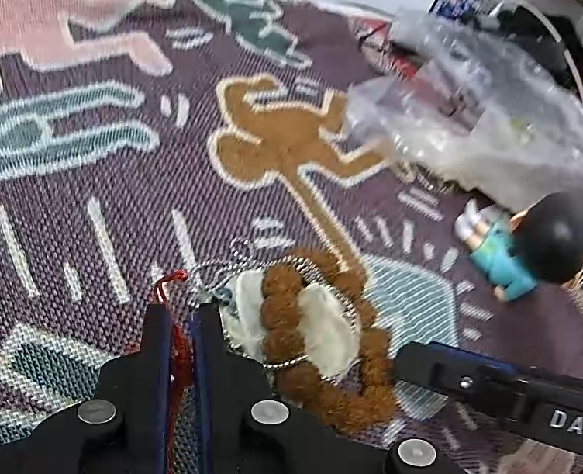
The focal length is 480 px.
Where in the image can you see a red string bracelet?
[180, 354]

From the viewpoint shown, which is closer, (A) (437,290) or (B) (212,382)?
(B) (212,382)

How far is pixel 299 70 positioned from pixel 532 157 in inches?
8.63

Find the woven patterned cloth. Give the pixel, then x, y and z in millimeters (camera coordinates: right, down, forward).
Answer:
(36, 136), at (-146, -57, 242)

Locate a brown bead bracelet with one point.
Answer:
(338, 354)

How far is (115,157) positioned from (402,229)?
20.3 centimetres

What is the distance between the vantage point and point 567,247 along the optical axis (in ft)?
0.98

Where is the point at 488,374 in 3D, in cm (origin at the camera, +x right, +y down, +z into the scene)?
(8.6, 5.8, 18.7)

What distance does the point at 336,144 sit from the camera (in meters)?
0.36

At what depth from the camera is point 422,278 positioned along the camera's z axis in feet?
1.04

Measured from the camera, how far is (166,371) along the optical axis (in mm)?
92

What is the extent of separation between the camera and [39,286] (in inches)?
7.67

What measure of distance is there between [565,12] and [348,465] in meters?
0.86

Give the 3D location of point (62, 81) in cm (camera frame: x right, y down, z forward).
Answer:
(-15.1, -10.5, 28.1)

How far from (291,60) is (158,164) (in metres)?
0.21

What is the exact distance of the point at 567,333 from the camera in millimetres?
360

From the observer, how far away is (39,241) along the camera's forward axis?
0.683 ft

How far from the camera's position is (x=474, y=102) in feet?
1.32

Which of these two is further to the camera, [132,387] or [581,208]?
[581,208]

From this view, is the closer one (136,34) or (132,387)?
(132,387)
